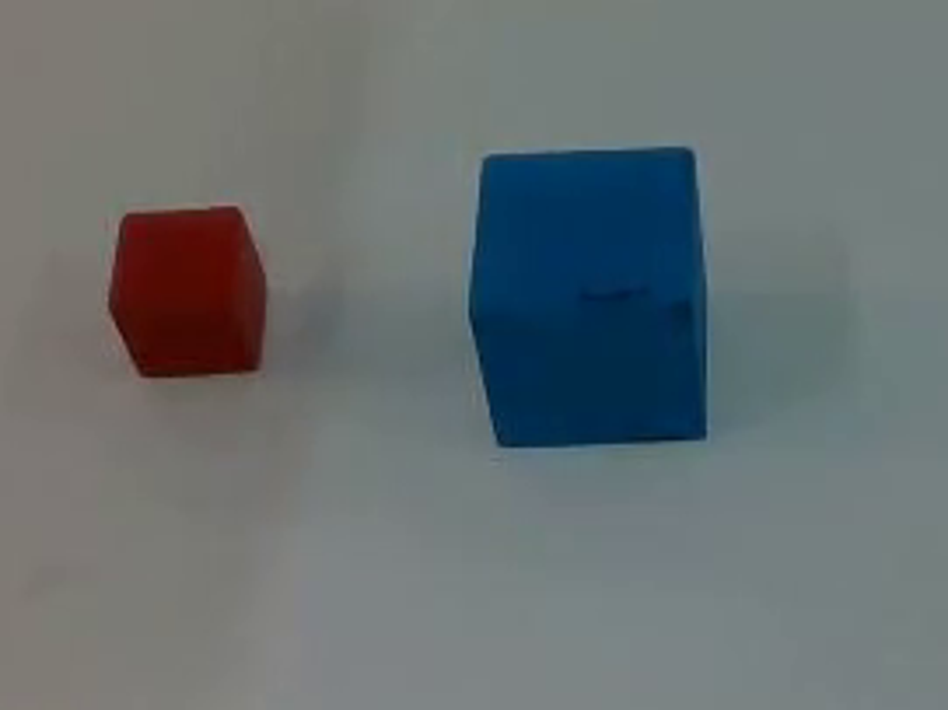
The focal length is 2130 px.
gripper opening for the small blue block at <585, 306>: 5.1 cm.
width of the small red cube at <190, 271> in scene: 3.6 cm.
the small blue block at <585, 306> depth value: 46.3 cm.
